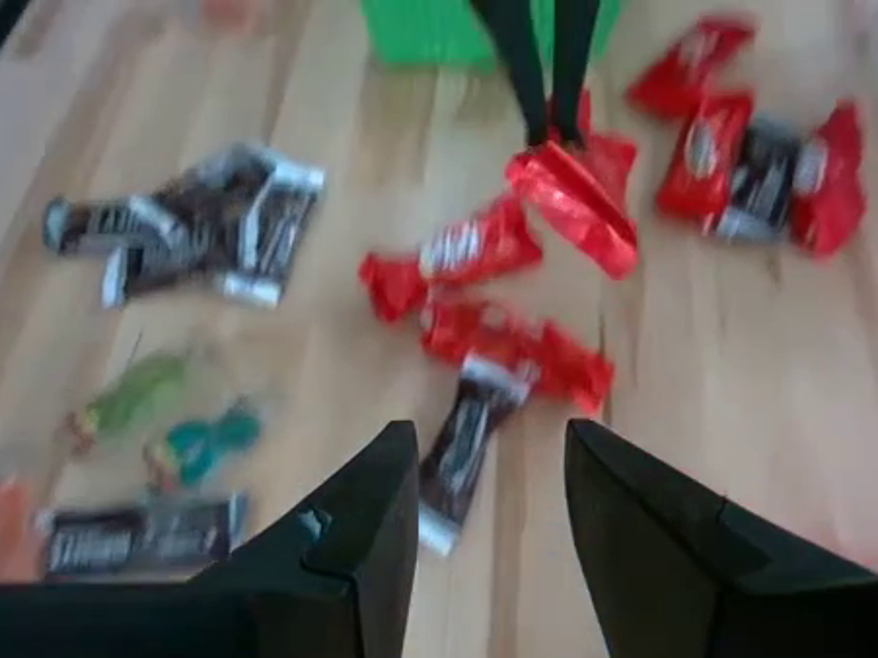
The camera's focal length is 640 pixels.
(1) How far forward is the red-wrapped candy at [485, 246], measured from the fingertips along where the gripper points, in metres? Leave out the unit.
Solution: 0.190
